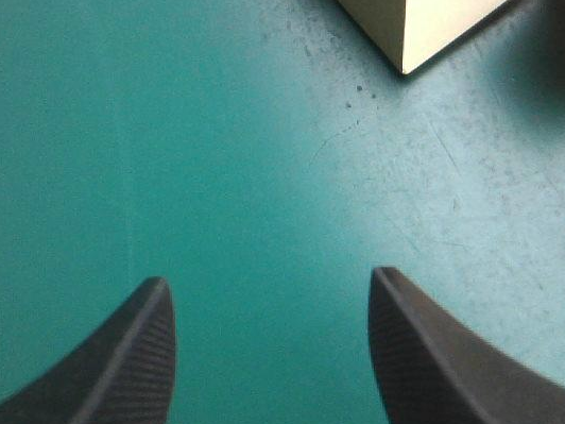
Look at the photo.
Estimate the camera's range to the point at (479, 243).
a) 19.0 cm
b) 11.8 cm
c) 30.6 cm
c
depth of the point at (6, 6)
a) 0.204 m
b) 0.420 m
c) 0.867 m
b
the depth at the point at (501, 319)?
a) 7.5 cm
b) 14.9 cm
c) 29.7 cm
c
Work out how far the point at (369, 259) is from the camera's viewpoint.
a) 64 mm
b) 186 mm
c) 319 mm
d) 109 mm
c
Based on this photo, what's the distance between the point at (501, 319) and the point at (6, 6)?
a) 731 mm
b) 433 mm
b
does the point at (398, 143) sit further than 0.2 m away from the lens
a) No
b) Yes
b
